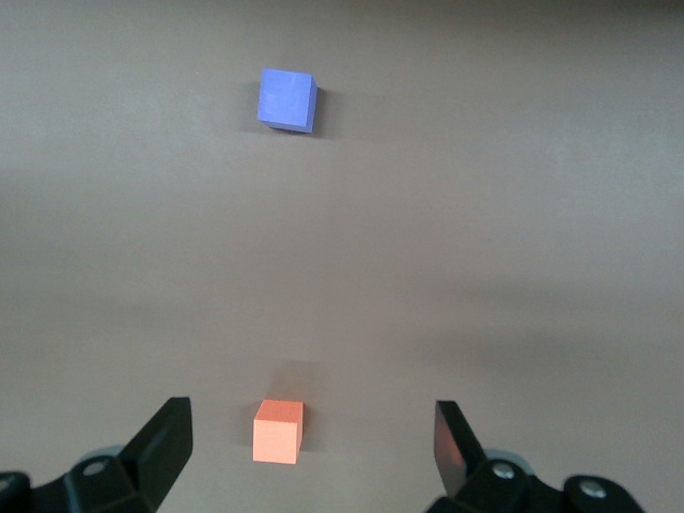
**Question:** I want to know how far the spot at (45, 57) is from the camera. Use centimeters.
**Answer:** 54.6 cm

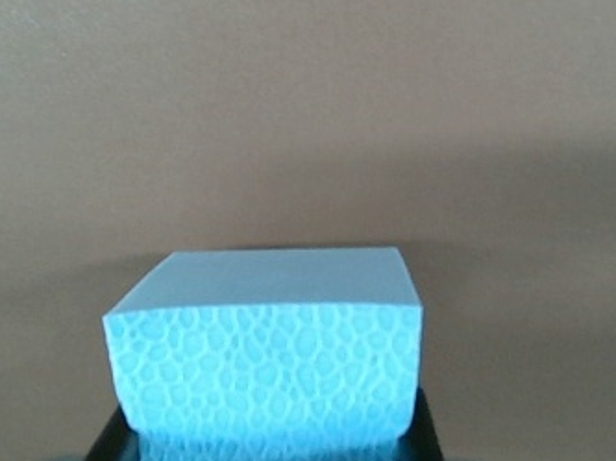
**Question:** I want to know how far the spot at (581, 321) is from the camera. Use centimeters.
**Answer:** 22.4 cm

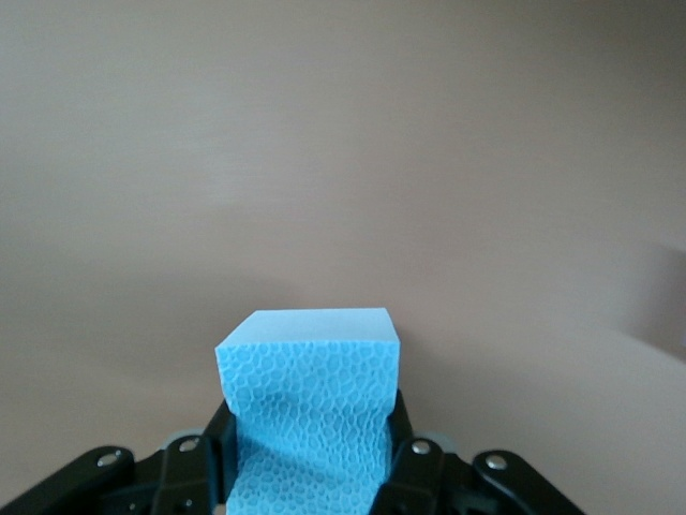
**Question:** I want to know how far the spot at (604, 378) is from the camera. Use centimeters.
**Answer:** 26.2 cm

